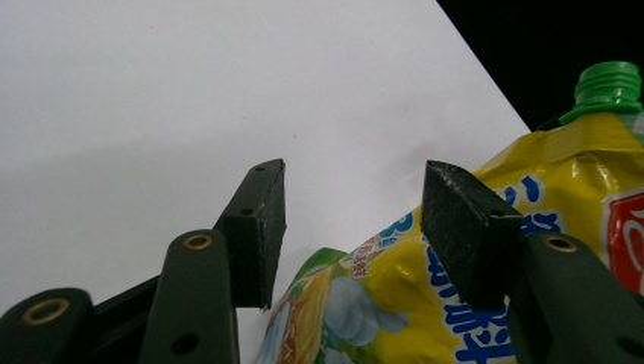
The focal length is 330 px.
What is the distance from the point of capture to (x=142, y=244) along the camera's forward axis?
0.575ft

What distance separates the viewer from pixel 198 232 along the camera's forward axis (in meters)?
0.07

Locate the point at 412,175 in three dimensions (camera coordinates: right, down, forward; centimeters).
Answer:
(9.2, -0.7, 33.5)

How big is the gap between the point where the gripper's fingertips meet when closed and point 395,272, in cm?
4.3

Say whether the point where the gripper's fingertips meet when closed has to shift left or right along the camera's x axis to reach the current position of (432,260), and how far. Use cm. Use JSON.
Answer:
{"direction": "right", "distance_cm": 3.2}

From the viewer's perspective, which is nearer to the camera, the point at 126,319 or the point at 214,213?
the point at 126,319

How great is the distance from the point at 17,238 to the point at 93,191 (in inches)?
1.43

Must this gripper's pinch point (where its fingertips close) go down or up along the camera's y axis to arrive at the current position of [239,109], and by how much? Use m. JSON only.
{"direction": "up", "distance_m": 0.057}

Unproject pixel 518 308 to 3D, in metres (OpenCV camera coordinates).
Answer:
(0.042, 0.027, 0.069)

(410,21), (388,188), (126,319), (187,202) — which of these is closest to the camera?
(126,319)

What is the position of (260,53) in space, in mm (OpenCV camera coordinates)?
(-54, -113, 290)

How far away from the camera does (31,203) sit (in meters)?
0.16

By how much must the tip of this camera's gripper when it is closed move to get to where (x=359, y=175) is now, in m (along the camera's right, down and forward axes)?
(0.023, -0.008, 0.181)

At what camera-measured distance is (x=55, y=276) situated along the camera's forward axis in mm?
150

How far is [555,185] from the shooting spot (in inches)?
4.18

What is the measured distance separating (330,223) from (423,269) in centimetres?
13.1

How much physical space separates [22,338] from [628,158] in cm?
14.7

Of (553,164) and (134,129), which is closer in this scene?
(553,164)

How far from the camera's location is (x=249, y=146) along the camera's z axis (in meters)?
0.24

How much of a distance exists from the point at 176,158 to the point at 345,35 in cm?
26.2

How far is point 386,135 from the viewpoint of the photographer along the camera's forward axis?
340mm

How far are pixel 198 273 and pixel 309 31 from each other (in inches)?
13.16

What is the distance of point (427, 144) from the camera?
0.38 m

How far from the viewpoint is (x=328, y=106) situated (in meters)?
0.31

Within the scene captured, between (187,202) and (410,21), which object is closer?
(187,202)

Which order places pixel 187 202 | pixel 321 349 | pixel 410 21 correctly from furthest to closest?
pixel 410 21
pixel 187 202
pixel 321 349
